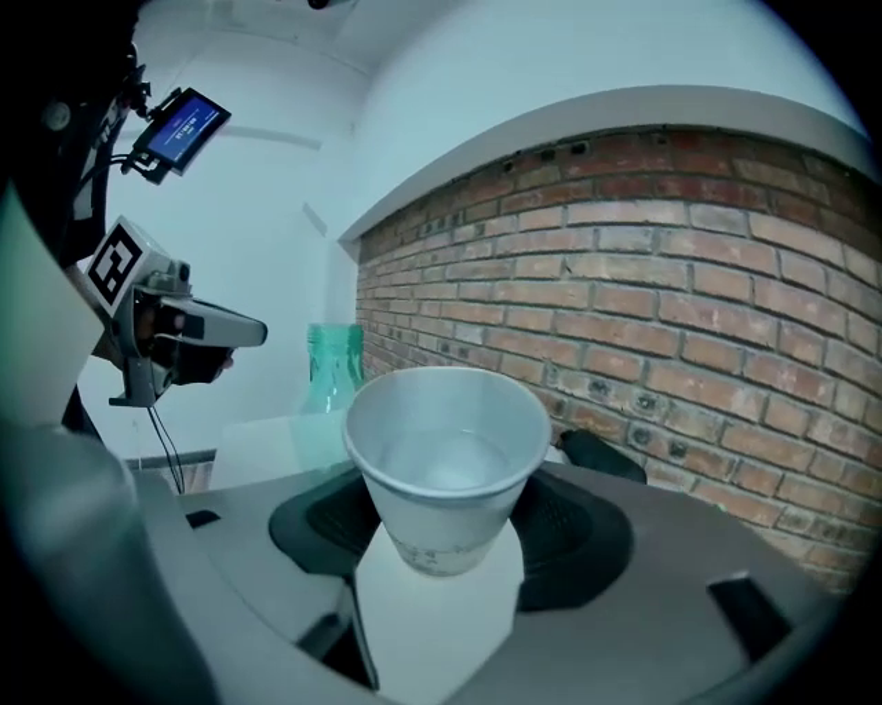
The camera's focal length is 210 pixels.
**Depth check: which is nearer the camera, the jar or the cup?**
The cup.

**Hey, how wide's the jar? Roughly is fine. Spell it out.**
Six centimetres.

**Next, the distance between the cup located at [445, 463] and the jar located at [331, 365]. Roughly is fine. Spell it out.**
Sixteen centimetres.

